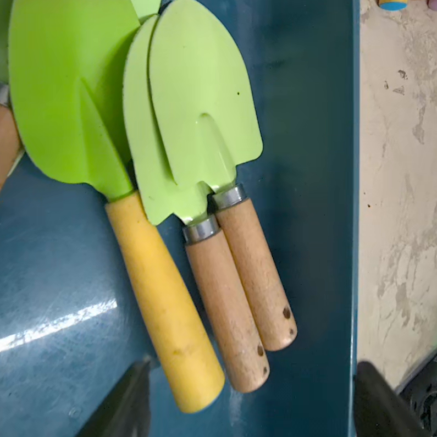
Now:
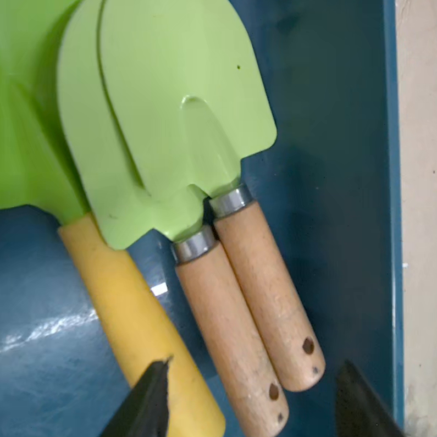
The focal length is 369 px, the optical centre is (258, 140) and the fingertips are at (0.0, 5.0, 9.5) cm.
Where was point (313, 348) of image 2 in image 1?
[289, 315]
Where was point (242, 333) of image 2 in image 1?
[239, 299]
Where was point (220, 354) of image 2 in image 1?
[221, 318]
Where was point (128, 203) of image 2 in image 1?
[160, 189]
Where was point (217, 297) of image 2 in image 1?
[222, 269]
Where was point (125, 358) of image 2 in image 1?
[155, 312]
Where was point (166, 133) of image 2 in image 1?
[188, 138]
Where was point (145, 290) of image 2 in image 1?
[170, 259]
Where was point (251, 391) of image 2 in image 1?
[245, 347]
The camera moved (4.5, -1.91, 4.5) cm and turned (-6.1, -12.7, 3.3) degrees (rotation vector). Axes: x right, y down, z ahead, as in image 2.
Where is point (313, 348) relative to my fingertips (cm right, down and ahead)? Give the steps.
In image 1: (289, 315)
Lens distortion: small
Corrected for the turn = (289, 315) rotated by (6.1, 12.7, -3.3) degrees = (380, 271)
Disparity in y = 271 - 348 = -77 px
Pixels from centre = 271 - 140 = 131 px
Depth = (focal length × move down - pixels from centre × move ahead) / disparity = (369 × (-1.91) - 131 × 4.5) / (-77) = (-704.79 - 589.5) / (-77) = -1294.29 / (-77) = 16.8 cm
Right of the camera ≈ 2.5 cm
Down from the camera ≈ 8.8 cm
From the fingertips = (right, down, depth) - fingertips = (2.5, 8.8, 16.8) - (0.0, 5.0, 9.5) = (2.5, 3.8, 7.3) cm
Would the fingertips close on that exact spot? no
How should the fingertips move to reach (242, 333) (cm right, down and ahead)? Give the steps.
In image 1: (239, 299)
Lens distortion: small
Corrected for the turn = (239, 299) rotated by (6.1, 12.7, -3.3) degrees = (329, 255)
Disparity in x = 329 - 242 = 87 px
Pixels from centre = 329 - 258 = 71 px
Depth = (focal length × move right - pixels from centre × move ahead) / disparity = (369 × 4.5 - 71 × 4.5) / 87 = (1660.5 - 319.5) / 87 = 1341 / 87 = 15.4 cm
Right of the camera ≈ -0.7 cm
Down from the camera ≈ 7.5 cm
From the fingertips = (right, down, depth) - fingertips = (-0.7, 7.5, 15.4) - (0.0, 5.0, 9.5) = (-0.7, 2.5, 5.9) cm
Would the fingertips close on that exact spot? no
